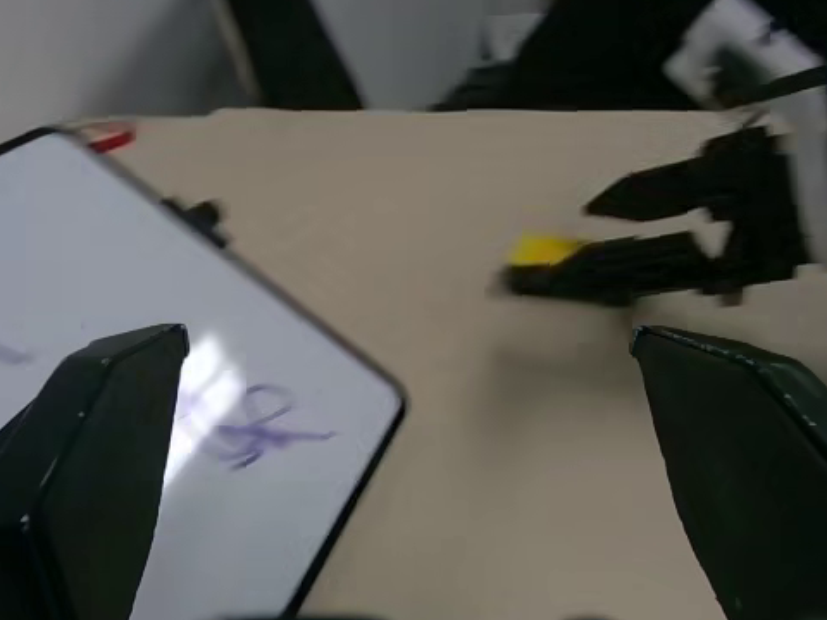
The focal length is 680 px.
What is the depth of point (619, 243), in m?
0.346
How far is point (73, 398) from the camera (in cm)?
7.1
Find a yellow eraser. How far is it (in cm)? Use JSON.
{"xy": [534, 252], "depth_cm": 39.0}
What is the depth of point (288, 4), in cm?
88.5
